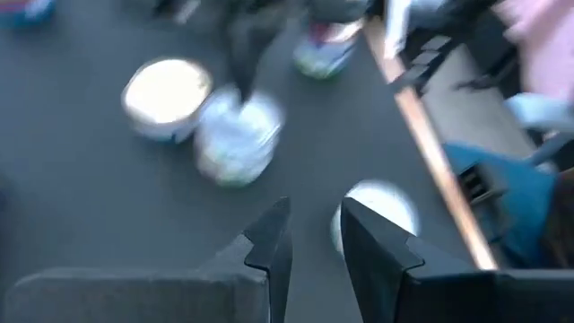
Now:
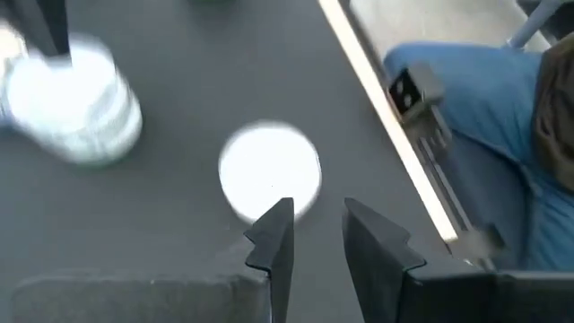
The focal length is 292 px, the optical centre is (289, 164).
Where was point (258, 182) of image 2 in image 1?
hidden
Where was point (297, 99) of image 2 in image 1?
[386, 170]
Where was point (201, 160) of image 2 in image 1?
[314, 201]
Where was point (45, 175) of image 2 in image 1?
[194, 185]
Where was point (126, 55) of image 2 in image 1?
hidden
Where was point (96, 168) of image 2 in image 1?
[233, 189]
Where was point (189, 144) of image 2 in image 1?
[305, 187]
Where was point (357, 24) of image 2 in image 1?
[429, 123]
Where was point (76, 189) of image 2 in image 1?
[217, 202]
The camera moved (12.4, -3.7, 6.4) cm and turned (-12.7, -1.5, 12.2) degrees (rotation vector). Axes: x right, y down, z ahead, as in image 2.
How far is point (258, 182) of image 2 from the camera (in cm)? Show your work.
In image 1: hidden, so can't triangulate
Estimated depth ≈ 24.1 cm
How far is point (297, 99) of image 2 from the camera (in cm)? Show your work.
In image 1: (386, 170)
Lens distortion: small
With the camera's turn undone = (386, 170) rotated by (12.7, 1.5, -12.2) degrees = (389, 82)
Shift in x = 389 − 297 = 92 px
Pixels from centre = 389 − 289 = 100 px
Depth = (focal length × move right − pixels from centre × move ahead) ÷ shift = (292 × 12.4 − 100 × 6.4) ÷ 92 = (3620.8 − 640) ÷ 92 = 2980.8 ÷ 92 = 32.4 cm
